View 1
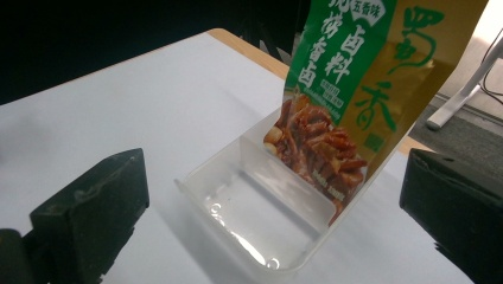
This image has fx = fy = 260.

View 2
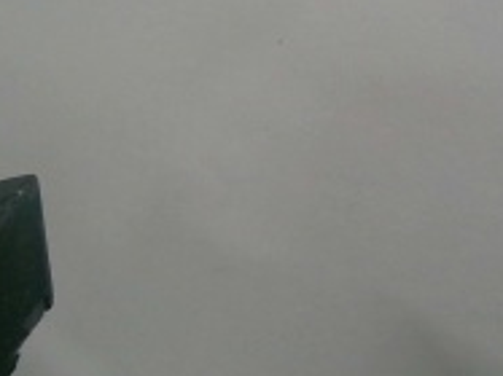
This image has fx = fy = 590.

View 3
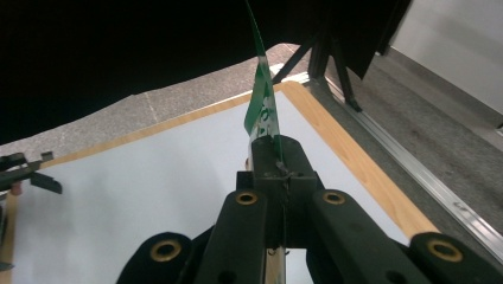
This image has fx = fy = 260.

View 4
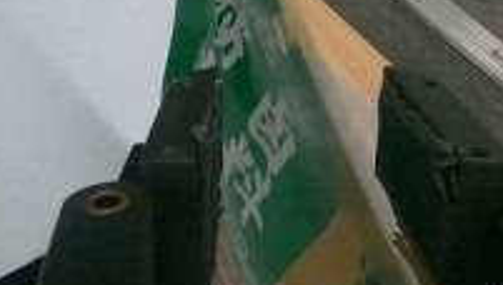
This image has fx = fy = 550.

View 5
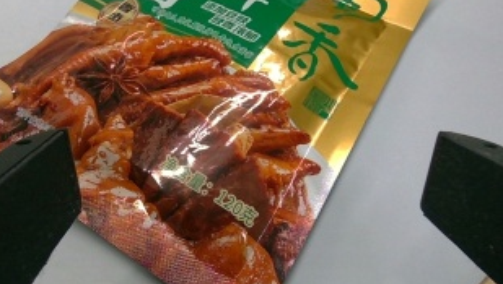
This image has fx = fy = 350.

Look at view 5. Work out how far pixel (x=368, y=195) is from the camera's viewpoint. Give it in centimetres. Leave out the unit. 15.1
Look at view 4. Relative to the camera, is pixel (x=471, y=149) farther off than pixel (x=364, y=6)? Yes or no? no
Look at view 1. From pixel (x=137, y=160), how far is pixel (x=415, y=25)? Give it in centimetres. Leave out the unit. 19.9
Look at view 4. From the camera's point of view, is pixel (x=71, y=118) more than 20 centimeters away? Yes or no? yes
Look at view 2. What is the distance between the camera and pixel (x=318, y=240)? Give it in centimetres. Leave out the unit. 15.5
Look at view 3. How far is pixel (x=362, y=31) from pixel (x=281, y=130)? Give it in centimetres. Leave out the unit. 97.6
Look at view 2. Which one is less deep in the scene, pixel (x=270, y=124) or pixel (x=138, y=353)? pixel (x=138, y=353)
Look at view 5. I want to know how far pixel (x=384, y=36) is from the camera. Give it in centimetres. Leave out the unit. 19.5
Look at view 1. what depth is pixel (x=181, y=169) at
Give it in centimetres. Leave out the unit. 33.8
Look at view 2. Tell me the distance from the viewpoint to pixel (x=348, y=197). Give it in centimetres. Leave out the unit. 16.0
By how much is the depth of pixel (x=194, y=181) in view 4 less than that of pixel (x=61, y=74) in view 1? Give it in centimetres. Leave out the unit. 89.6
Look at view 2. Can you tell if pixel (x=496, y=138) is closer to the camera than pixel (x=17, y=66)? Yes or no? yes
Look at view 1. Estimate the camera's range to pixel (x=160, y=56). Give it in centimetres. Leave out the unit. 52.4
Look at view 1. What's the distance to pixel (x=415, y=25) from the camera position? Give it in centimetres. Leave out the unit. 17.7
